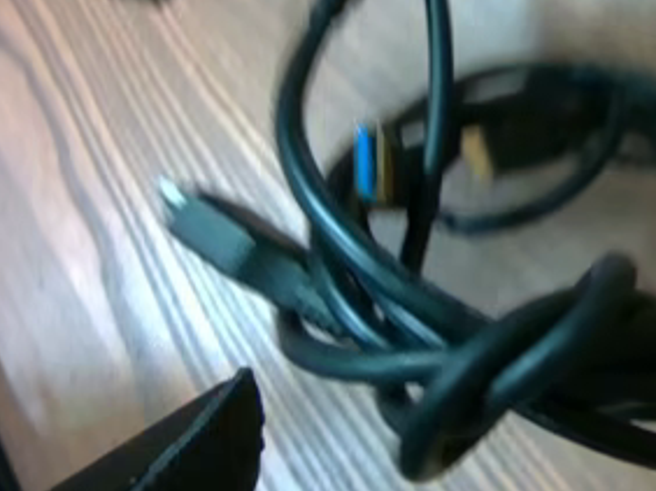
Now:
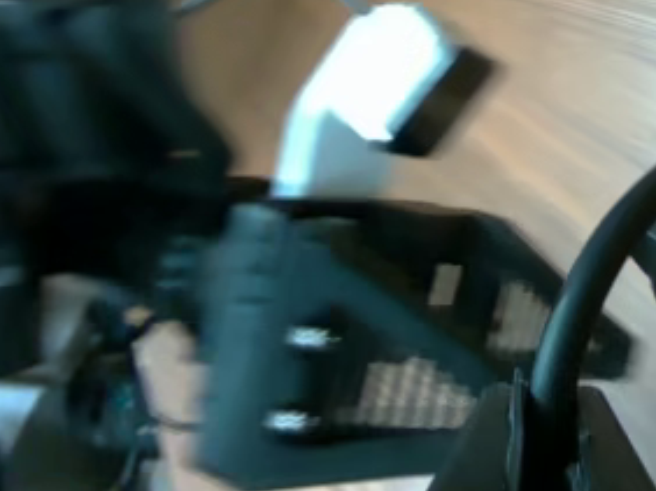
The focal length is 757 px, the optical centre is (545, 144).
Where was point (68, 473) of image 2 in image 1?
out of view
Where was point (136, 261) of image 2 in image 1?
moved
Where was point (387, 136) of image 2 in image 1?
moved
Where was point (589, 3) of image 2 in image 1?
out of view
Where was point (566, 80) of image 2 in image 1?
out of view
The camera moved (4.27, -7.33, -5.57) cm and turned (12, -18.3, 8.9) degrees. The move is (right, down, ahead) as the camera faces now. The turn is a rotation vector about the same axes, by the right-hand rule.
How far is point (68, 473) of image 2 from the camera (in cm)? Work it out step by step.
Match in image 1: out of view, so can't triangulate
Depth by eye ~ 222.0 cm
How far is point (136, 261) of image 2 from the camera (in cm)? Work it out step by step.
Match in image 1: it moved, so can't triangulate
Depth by eye ~ 24.5 cm
